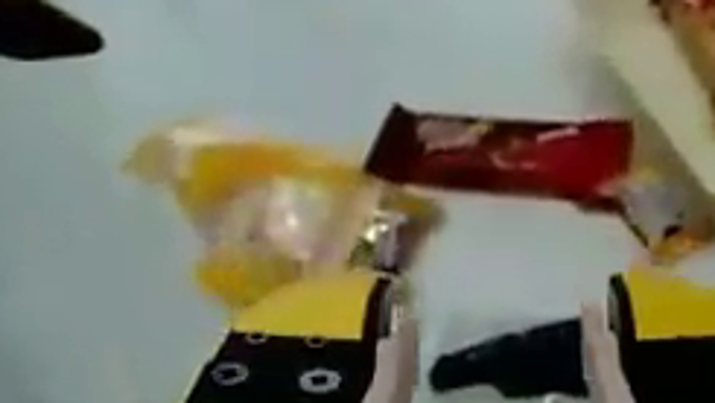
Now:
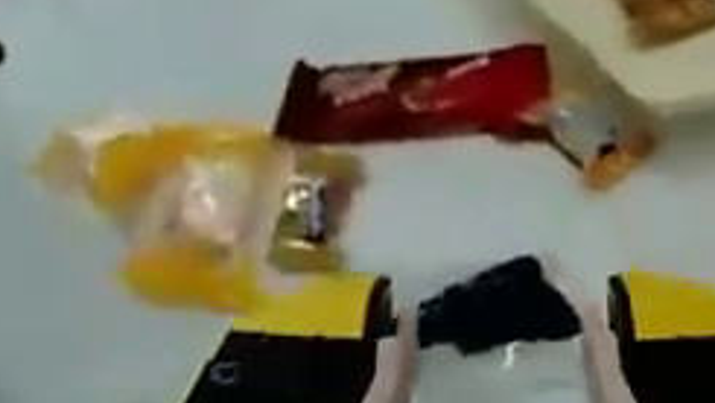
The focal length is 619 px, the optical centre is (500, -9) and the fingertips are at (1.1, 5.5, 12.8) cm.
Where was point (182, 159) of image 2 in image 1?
[271, 176]
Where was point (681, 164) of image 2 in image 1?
out of view
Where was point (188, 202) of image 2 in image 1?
[271, 218]
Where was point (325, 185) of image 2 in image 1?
[404, 222]
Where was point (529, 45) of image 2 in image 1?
[617, 121]
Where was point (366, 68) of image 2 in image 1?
[460, 121]
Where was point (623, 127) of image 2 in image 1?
[690, 211]
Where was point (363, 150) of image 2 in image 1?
[445, 196]
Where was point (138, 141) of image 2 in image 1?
[229, 153]
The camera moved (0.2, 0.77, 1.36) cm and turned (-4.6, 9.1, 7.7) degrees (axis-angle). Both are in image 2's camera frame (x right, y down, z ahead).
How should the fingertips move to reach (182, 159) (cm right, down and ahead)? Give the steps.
In image 1: (271, 176)
Lens distortion: too large to triangulate
Depth by eye: about 20.0 cm
Right of the camera: about -11.7 cm
Down from the camera: about 6.2 cm
Offset = (right, down, depth) - fingertips = (-11.7, 6.2, 20.0) - (1.1, 5.5, 12.8) = (-12.8, 0.7, 7.2) cm
Between the fingers? no
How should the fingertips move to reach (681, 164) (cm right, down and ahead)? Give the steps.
In image 1: out of view, so can't triangulate
Depth by eye: about 17.8 cm
Right of the camera: about 5.5 cm
Down from the camera: about 5.3 cm
Offset = (right, down, depth) - fingertips = (5.5, 5.3, 17.8) - (1.1, 5.5, 12.8) = (4.4, -0.2, 5.0) cm
Between the fingers? no
